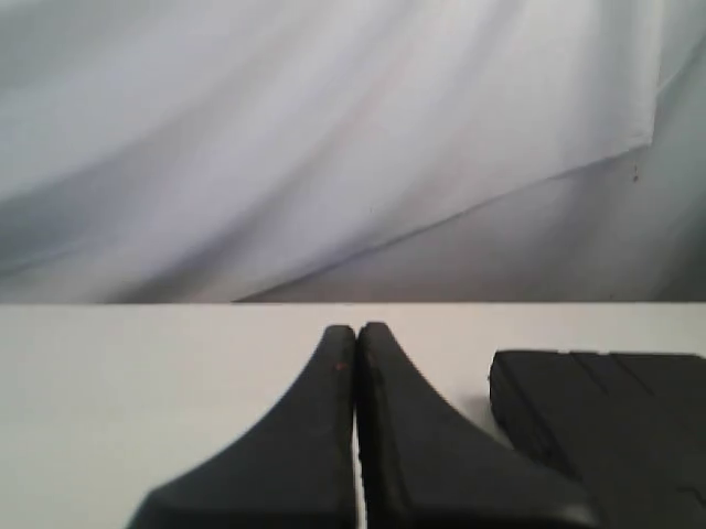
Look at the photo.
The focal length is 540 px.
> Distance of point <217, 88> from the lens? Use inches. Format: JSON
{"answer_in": 33.3}
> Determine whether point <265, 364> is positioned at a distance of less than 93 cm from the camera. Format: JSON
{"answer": true}
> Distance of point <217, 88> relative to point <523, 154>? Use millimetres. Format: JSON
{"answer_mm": 539}
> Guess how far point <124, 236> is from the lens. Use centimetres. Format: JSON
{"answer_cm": 89.1}
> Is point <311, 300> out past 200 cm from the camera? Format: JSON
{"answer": false}
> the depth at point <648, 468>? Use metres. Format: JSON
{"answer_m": 0.360}
